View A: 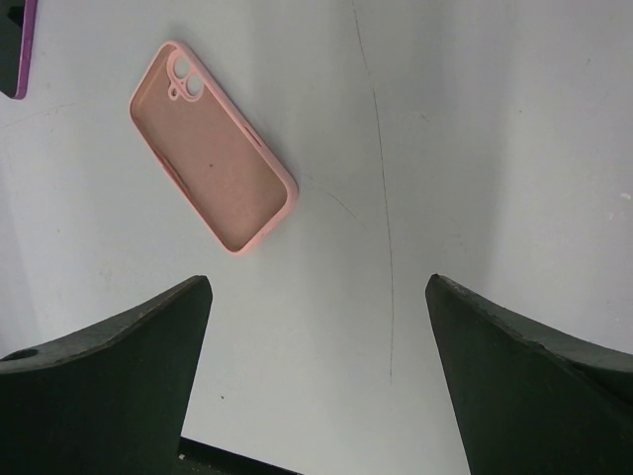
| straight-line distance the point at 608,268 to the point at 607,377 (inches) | 6.9 |
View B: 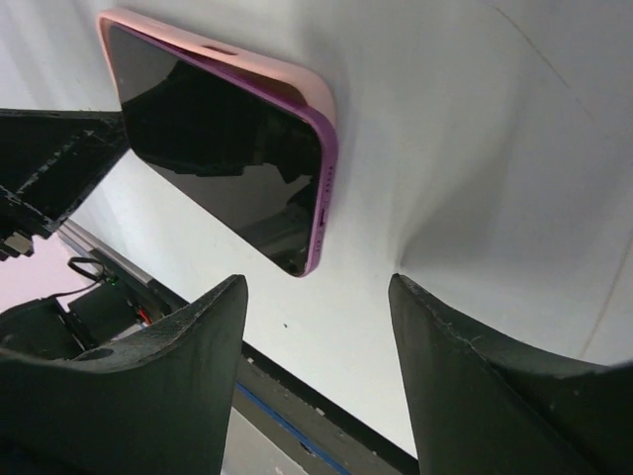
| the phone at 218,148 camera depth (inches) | 6.9 |
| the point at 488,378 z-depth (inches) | 2.4 |
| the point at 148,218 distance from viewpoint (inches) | 13.0 |
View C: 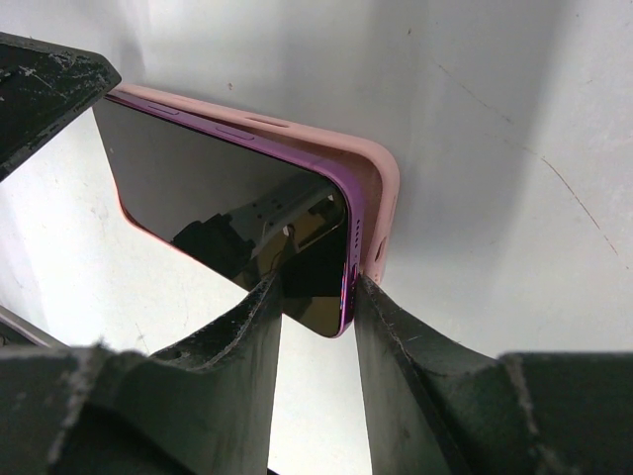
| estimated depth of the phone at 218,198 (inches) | 6.2 |
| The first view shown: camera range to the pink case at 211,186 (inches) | 11.6 |
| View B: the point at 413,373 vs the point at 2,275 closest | point at 413,373 |
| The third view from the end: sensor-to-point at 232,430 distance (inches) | 13.1 |
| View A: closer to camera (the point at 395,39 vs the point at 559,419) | point at 559,419 |
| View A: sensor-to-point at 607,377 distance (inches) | 2.2 |
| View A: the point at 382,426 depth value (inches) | 10.6 |
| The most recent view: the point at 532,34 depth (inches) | 4.1 |
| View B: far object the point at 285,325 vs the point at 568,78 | point at 285,325 |
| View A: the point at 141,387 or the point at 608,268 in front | point at 141,387 |
